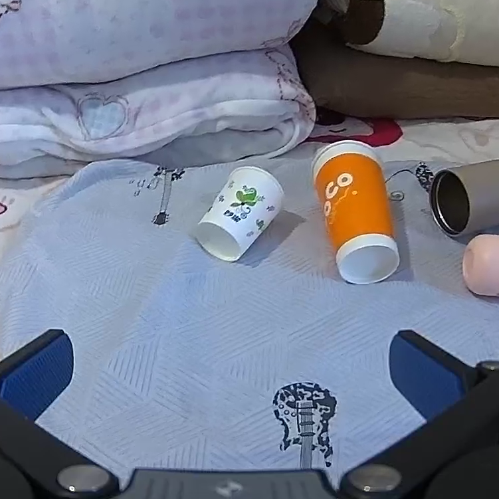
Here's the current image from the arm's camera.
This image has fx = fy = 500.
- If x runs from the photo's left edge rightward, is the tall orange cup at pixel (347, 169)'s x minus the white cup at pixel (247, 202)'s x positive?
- yes
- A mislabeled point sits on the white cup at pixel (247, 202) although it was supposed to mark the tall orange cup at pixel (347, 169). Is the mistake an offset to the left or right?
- left
